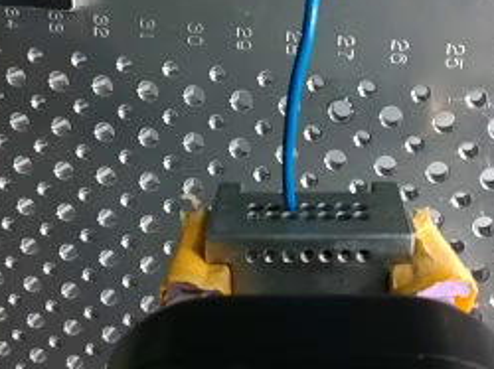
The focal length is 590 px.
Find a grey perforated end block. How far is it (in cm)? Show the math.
Pixel: (325, 247)
Endpoints: (206, 238), (411, 238)
Apparent size = 411 - 206 = 205 px
Physical size ≈ 4.0 cm
Distance = focal length · physical size / apparent size = 590 · 4.0 / 205 = 11.5 cm
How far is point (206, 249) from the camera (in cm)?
11.8
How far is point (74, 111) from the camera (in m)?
0.255
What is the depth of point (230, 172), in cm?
24.8
